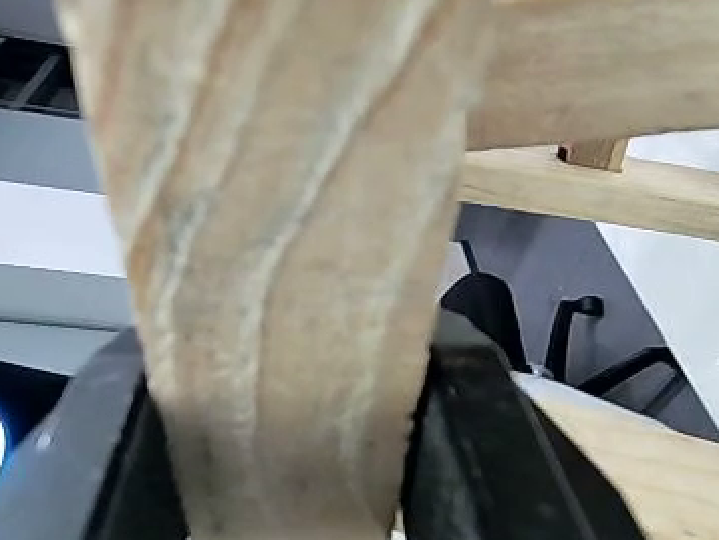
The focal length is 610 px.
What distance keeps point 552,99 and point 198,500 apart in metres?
0.07

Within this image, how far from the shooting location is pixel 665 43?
6.7 cm

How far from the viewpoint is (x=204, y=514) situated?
0.08 meters

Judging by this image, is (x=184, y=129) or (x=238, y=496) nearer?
(x=184, y=129)

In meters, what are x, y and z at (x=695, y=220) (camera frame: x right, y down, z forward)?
(0.129, -0.019, 0.245)

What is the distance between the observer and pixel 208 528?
0.08 metres

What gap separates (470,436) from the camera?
6.4cm

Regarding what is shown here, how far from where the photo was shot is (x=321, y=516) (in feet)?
0.26

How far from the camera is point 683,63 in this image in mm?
68

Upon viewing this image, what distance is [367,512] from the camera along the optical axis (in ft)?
0.26

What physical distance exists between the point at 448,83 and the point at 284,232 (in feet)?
0.07

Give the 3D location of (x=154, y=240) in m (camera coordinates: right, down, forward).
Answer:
(-0.020, -0.003, 0.059)

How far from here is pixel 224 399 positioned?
0.07 metres

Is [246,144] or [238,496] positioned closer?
[246,144]

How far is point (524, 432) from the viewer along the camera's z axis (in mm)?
66

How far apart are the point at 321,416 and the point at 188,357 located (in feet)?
0.05

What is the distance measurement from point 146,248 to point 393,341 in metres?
0.03

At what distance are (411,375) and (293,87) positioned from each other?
33mm

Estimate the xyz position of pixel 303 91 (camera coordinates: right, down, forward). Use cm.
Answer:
(-0.5, -1.6, 5.4)

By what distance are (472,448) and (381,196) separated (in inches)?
1.07
